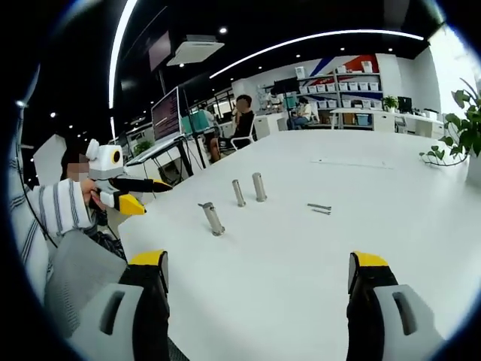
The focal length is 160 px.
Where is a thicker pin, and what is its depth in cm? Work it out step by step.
Position in the image: (260, 186)
Edges: (256, 172), (262, 202)
Size in pixels = sqrt((262 - 256)^2 + (202 - 172)^2) = 31 px
True size ≈ 7.0 cm
Distance = focal length * true size / size in pixels = 160 * 7.0 / 31 = 36.1 cm
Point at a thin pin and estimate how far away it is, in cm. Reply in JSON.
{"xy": [238, 192], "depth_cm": 34.8}
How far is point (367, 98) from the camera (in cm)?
334.0
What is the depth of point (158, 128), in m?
0.78
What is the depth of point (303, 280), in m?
0.17
